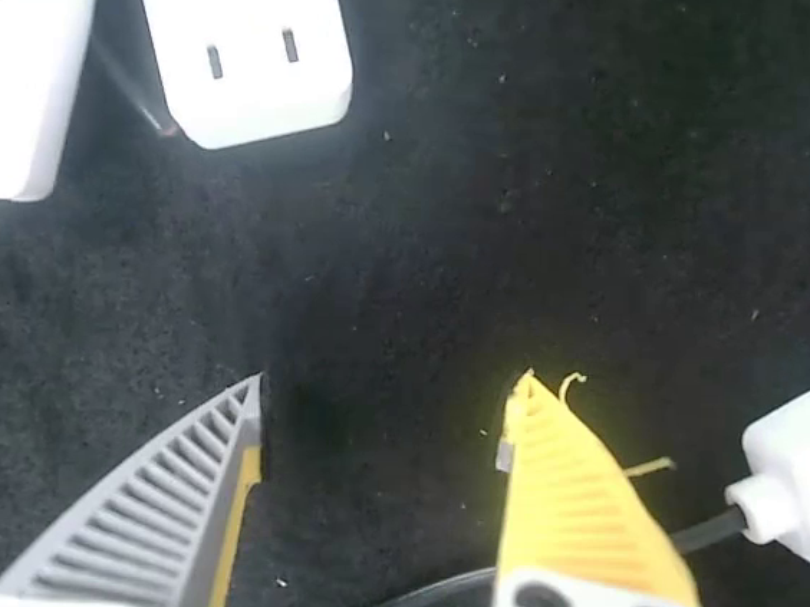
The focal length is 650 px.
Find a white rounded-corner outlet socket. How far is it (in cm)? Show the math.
Position in the image: (253, 48)
Opposite edges: (159, 62), (343, 26)
Size in the image = √((343 - 159)² + (62 - 26)²) = 187 px
Physical size ≈ 3.0 cm
Depth = focal length × physical size / size in the image = 650 × 3.0 / 187 = 10.4 cm
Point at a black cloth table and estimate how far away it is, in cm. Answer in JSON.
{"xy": [496, 184], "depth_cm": 12.9}
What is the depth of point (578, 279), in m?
0.131
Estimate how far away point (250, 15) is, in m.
0.104
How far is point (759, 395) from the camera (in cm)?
13.4
